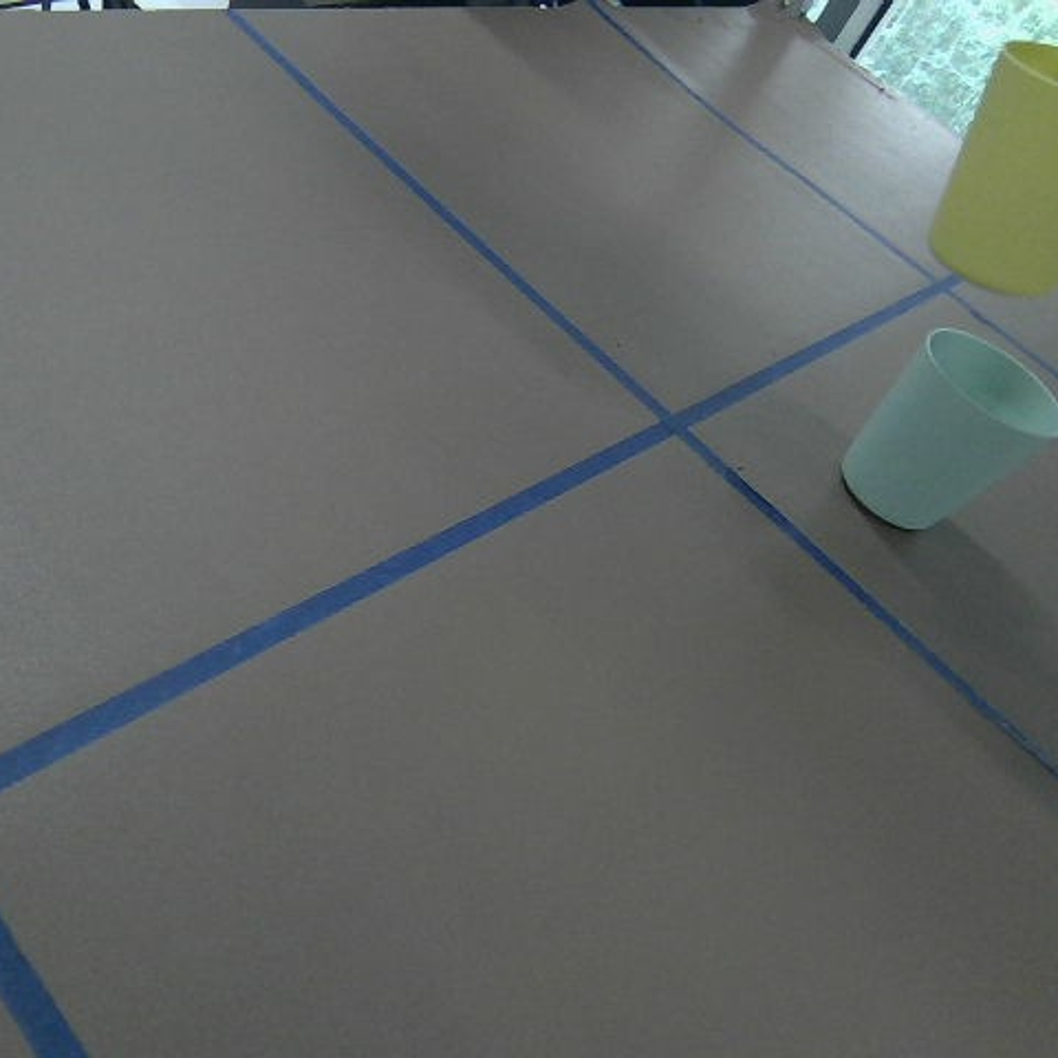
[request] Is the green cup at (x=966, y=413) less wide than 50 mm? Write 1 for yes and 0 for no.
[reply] 0
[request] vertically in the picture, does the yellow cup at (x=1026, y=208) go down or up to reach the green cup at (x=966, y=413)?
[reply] down
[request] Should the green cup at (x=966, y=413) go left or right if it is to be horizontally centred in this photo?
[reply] left
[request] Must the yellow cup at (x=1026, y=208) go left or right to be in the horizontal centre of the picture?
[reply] left
